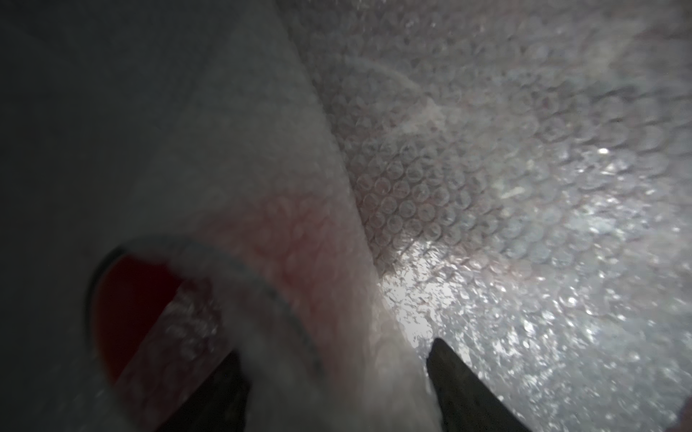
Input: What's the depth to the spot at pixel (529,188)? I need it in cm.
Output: 12.2 cm
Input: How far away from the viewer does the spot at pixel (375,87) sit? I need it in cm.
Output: 13.1 cm
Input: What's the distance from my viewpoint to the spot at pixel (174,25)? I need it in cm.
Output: 15.4 cm
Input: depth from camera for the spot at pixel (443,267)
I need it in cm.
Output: 14.1 cm
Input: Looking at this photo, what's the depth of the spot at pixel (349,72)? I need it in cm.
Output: 13.3 cm
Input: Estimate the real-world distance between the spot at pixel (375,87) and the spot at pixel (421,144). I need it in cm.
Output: 3.8 cm
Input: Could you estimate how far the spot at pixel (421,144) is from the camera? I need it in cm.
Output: 13.1 cm
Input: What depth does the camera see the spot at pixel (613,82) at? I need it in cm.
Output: 10.6 cm
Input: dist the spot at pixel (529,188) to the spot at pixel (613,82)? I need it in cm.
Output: 5.1 cm
